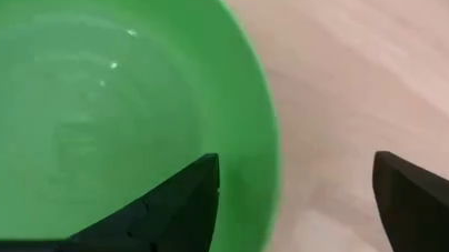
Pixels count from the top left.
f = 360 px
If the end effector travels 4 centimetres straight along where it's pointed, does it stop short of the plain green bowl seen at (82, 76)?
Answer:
nope
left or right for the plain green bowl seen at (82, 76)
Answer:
left
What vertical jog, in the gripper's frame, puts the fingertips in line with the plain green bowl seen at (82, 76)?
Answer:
up 2.3 centimetres
